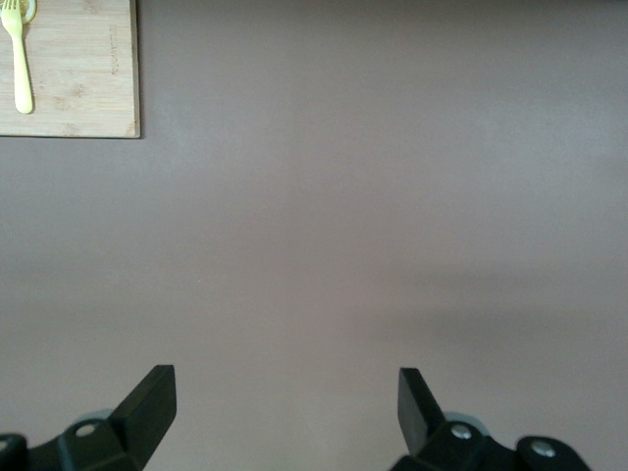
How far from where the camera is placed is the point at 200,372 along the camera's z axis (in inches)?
24.71

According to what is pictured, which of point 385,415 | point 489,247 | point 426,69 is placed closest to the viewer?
point 426,69

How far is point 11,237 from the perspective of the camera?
1.966 feet

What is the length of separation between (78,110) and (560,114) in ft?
2.354

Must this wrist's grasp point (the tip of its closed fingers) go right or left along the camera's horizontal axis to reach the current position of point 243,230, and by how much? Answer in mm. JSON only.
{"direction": "left", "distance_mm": 103}

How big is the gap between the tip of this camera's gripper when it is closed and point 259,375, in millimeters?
500

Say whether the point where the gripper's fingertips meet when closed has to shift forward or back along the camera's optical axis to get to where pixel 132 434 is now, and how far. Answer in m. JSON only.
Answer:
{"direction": "back", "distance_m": 0.048}

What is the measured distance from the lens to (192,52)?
21.89 inches

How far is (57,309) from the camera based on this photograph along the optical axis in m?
0.615

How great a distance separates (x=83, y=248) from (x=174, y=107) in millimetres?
267

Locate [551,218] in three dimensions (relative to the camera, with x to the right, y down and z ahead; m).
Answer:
(0.365, -0.029, 0.584)

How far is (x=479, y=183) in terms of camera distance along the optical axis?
578 mm

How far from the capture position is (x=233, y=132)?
57.2 cm

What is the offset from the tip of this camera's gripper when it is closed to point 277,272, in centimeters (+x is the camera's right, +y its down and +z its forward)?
(-5.1, -0.4, 43.8)

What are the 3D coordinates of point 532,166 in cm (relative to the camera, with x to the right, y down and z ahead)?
(32.8, -10.8, 57.3)

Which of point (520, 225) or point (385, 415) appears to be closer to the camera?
point (520, 225)

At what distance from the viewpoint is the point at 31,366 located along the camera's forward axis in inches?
24.78

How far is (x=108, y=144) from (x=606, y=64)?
0.752 m

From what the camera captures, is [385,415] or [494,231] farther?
[385,415]

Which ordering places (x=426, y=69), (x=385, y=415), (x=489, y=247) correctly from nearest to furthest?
1. (x=426, y=69)
2. (x=489, y=247)
3. (x=385, y=415)

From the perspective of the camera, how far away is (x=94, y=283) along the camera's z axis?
1.996 feet

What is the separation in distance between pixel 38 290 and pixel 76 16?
0.423 metres

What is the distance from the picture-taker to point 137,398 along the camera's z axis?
12.0 centimetres

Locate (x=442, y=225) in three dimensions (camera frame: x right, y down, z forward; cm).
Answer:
(19.4, -1.8, 58.8)

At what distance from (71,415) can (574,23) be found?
100.6 centimetres

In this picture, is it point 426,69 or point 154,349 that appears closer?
point 426,69

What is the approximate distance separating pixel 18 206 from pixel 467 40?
0.731m
